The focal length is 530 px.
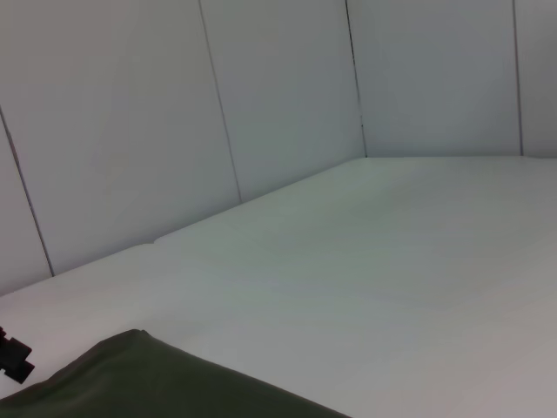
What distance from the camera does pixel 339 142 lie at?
125.4cm

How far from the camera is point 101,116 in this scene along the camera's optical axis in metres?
0.867

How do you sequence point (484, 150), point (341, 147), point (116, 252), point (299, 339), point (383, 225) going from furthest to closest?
1. point (341, 147)
2. point (484, 150)
3. point (116, 252)
4. point (383, 225)
5. point (299, 339)

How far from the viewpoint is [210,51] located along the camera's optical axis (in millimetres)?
991

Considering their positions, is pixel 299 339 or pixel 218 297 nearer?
pixel 299 339

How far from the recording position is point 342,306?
0.539 m

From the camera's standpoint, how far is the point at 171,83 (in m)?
0.945

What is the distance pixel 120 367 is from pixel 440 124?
855mm

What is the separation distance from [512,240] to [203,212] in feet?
1.893

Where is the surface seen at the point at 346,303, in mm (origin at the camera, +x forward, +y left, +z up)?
(546, -65, -95)

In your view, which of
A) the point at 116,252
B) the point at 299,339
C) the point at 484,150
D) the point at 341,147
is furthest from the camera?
the point at 341,147

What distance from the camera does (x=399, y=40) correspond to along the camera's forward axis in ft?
3.693

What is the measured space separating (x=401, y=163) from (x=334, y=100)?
0.218 meters

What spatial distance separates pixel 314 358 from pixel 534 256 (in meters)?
0.285

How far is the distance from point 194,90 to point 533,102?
61.7cm

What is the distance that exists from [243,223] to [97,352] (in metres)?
0.422

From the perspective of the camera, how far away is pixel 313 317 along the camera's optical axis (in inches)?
20.80

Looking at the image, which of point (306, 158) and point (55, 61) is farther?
point (306, 158)

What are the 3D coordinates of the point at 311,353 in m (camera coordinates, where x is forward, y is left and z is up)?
(0.464, -0.024, -0.124)

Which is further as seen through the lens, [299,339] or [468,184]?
[468,184]

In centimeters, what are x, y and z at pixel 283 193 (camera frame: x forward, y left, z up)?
(109.1, 0.1, 3.7)

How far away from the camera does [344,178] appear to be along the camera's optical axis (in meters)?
1.117

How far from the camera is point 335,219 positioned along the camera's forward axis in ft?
2.789
